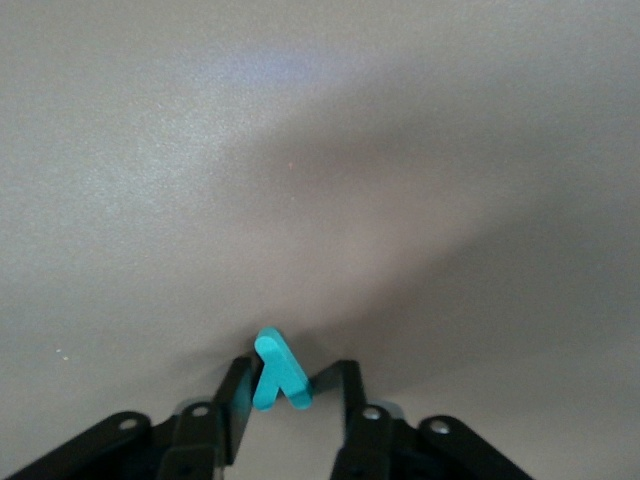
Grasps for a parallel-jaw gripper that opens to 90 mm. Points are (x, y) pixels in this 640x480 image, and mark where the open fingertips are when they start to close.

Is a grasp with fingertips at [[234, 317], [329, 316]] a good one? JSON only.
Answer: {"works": false, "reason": "slips"}

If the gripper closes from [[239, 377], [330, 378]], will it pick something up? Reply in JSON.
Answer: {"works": true}

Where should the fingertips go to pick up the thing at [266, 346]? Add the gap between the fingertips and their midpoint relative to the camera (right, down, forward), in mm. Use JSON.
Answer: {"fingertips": [[235, 374], [320, 356]], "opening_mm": 35, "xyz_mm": [-18, 50, 154]}

